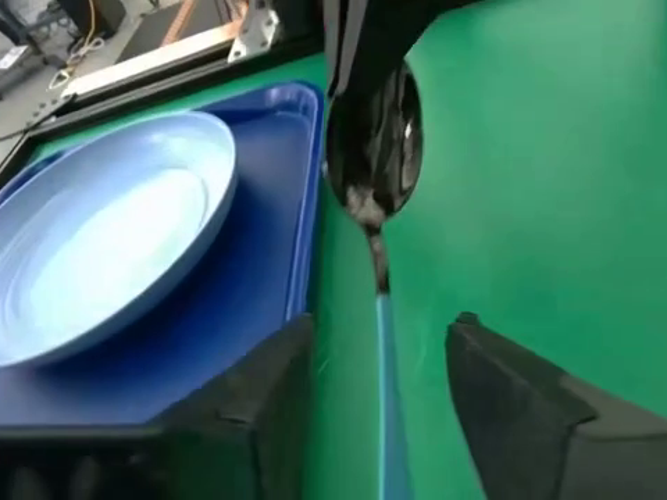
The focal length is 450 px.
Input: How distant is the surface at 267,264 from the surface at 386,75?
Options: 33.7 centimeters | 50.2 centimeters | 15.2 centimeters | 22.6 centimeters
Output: 15.2 centimeters
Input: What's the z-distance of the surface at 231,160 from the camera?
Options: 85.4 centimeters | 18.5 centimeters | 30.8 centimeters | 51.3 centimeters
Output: 30.8 centimeters
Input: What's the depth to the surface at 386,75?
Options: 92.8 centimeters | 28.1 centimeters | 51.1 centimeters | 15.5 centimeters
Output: 15.5 centimeters
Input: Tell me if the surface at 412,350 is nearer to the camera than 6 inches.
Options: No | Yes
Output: No
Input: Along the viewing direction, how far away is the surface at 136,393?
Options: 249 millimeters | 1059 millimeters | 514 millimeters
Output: 249 millimeters
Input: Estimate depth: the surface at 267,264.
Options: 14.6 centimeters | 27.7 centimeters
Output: 27.7 centimeters
